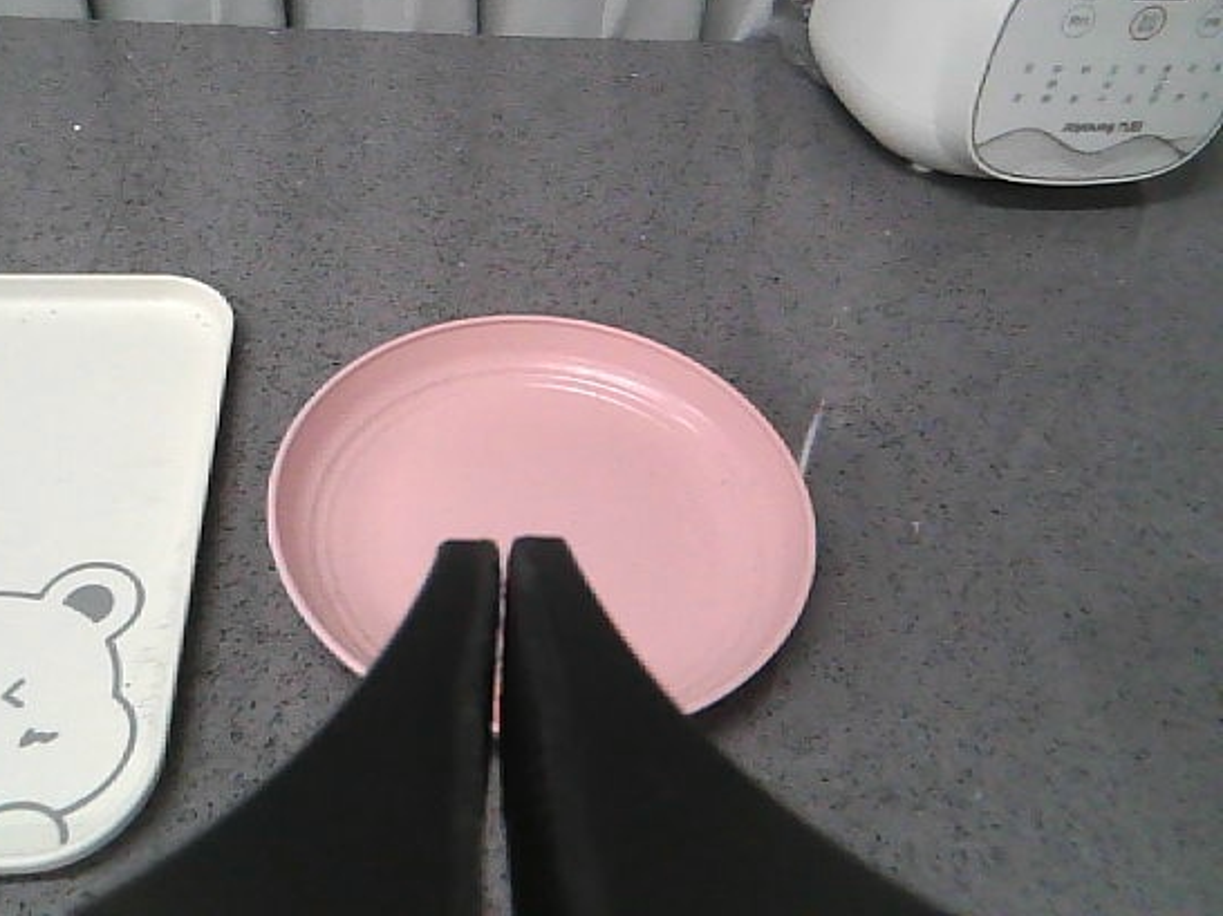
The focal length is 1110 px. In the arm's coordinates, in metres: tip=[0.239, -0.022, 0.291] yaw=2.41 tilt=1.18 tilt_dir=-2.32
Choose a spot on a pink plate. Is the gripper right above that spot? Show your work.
Pink plate: at (552, 446)
Where the gripper would land: below the picture
Error right in the picture ~ 0.032 m
Error up in the picture ~ 0.232 m
Picture right, in the arm's axes = (cos(yaw), sin(yaw)) = (cos(2.41), sin(2.41)) = (-0.744, 0.668)
Picture up, in the arm's axes = (-sin(yaw), cos(yaw)) = (-0.668, -0.744)
Move = error right * picture right + error up * picture up = 0.032 * (-0.744, 0.668) + 0.232 * (-0.668, -0.744) = (-0.179, -0.151) m
Goal = tip + move = (0.239, -0.022) + (-0.179, -0.151) = (0.060, -0.173) m
Distance to move = sqrt((-0.179)**2 + (-0.151)**2) = 0.234 m
Lined up (within 0.02 m)? 0.234 >= 0.02, so no
